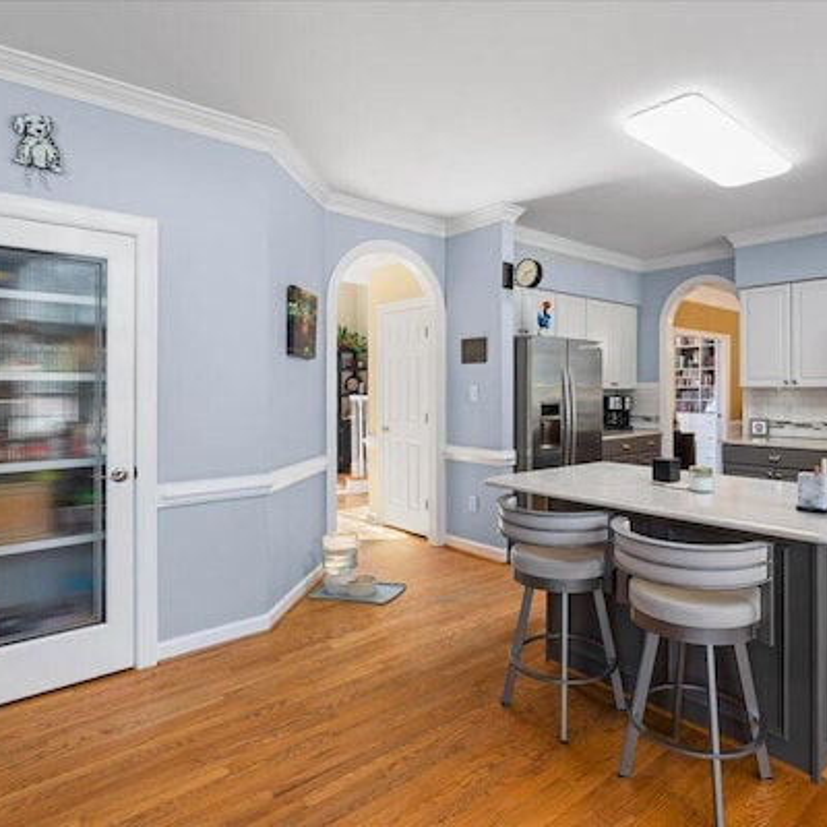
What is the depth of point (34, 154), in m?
2.62
